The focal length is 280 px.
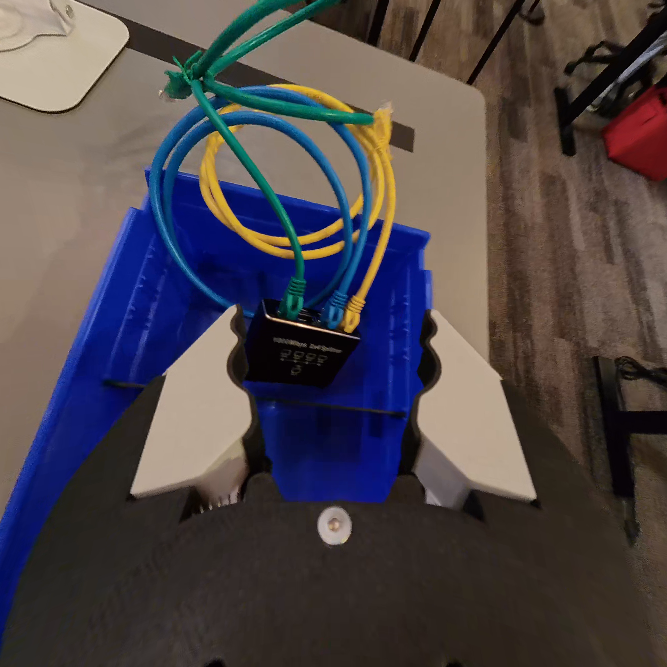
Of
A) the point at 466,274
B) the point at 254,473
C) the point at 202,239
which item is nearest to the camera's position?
the point at 254,473

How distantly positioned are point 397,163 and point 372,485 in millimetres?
395

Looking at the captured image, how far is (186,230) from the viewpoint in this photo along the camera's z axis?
0.236 meters

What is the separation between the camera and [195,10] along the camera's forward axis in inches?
14.98

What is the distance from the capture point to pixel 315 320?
0.215 metres

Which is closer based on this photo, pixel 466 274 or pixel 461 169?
pixel 466 274

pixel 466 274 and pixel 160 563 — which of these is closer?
pixel 160 563

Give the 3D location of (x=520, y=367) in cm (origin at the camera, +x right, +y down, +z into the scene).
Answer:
(78.0, 14.1, 116.9)

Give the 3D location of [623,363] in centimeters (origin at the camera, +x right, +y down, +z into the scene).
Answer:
(132.9, 13.9, 128.3)

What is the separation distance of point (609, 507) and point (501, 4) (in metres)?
3.199

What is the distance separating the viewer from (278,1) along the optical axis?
0.458 feet

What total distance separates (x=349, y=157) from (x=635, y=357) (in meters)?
1.742

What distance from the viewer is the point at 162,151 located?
0.181 metres

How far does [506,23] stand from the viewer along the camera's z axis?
3.569 ft

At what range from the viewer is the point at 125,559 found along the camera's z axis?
4.8 cm

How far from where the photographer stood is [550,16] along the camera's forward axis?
212.7 centimetres
